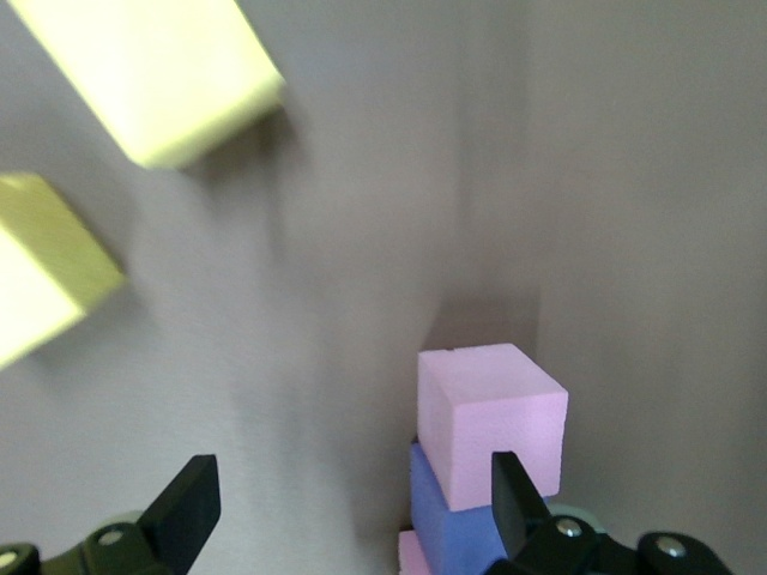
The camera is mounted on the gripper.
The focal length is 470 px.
### From the camera's angle, does the yellow cube seen at [56, 272] head right if it's pushed away from the pink block seen at [485, 400]?
no

### Suppose the pink block seen at [485, 400] gets packed so it sits right over the yellow cube seen at [56, 272]. In the photo, does the pink block seen at [485, 400] move left or right?
left

